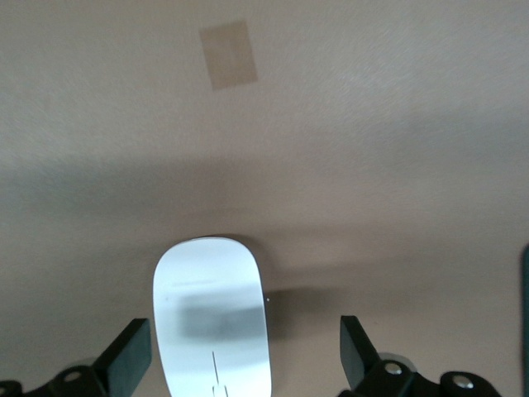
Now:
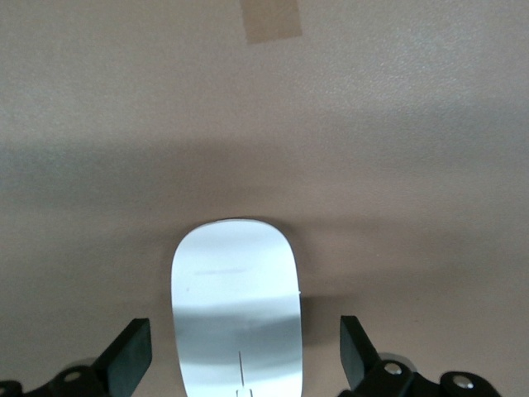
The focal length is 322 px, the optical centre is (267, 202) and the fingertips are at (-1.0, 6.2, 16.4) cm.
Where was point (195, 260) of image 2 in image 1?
[173, 274]
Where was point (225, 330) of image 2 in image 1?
[199, 333]
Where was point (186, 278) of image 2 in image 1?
[165, 289]
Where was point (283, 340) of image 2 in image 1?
[250, 340]
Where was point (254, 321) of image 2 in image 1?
[223, 322]
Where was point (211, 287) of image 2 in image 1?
[186, 295]
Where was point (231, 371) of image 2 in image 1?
[206, 370]
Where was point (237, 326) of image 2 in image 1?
[210, 329]
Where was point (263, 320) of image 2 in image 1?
[231, 321]
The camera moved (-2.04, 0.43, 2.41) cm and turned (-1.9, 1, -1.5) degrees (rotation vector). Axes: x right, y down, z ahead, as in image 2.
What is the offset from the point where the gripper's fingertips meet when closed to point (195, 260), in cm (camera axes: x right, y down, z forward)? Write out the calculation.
Same point in image 1: (173, 274)
Lens distortion: small
With the camera's turn undone = (173, 274) rotated by (1.9, -1, 1.5) degrees = (166, 261)
Parallax in x = 166 - 195 = -29 px
Pixels from centre = 166 - 267 = -101 px
Depth = (focal length * move right - pixels from centre * move ahead) / parallax = (322 * (-2.04) - (-101) * 2.41) / (-29) = (-656.88 - (-243.41)) / (-29) = -413.47 / (-29) = 14.3 cm
Right of the camera = (x - centre x) * depth / focal length = (195 - 267) * 14.3 / 322 = -3.2 cm
Down from the camera = (y - centre y) * depth / focal length = (260 - 202) * 14.3 / 322 = 2.6 cm
From the fingertips = (right, down, depth) - fingertips = (-3.2, 2.6, 14.3) - (-1.0, 6.2, 16.4) = (-2.2, -3.6, -2.1) cm
Between the fingers? no
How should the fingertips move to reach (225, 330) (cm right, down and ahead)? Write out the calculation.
Same point in image 1: (199, 333)
Lens distortion: small
With the camera's turn undone = (199, 333) rotated by (1.9, -1, 1.5) degrees = (191, 319)
Parallax in x = 191 - 225 = -34 px
Pixels from centre = 191 - 267 = -76 px
Depth = (focal length * move right - pixels from centre * move ahead) / parallax = (322 * (-2.04) - (-76) * 2.41) / (-34) = (-656.88 - (-183.16)) / (-34) = -473.72 / (-34) = 13.9 cm
Right of the camera = (x - centre x) * depth / focal length = (225 - 267) * 13.9 / 322 = -1.8 cm
Down from the camera = (y - centre y) * depth / focal length = (330 - 202) * 13.9 / 322 = 5.5 cm
From the fingertips = (right, down, depth) - fingertips = (-1.8, 5.5, 13.9) - (-1.0, 6.2, 16.4) = (-0.8, -0.7, -2.5) cm
Between the fingers? yes
